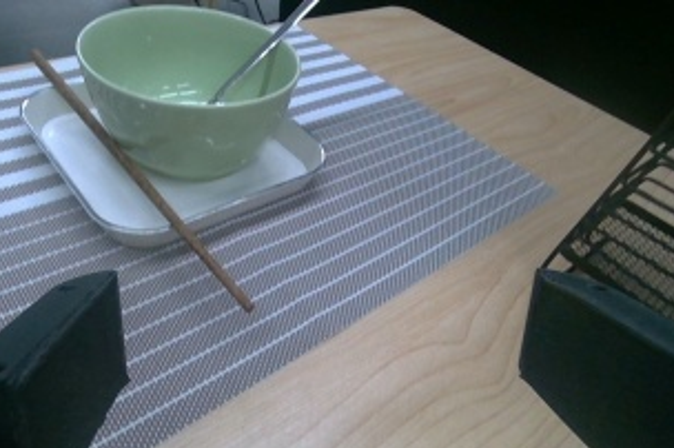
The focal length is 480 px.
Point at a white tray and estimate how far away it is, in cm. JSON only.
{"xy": [118, 205], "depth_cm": 26.5}
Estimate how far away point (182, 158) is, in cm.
26.0
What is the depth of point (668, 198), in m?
0.367
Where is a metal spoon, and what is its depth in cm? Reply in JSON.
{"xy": [269, 45], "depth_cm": 29.2}
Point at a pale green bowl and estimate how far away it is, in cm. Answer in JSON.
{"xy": [160, 52], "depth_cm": 30.3}
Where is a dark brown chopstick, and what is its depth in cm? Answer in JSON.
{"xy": [131, 167], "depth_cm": 25.6}
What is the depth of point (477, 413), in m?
0.215
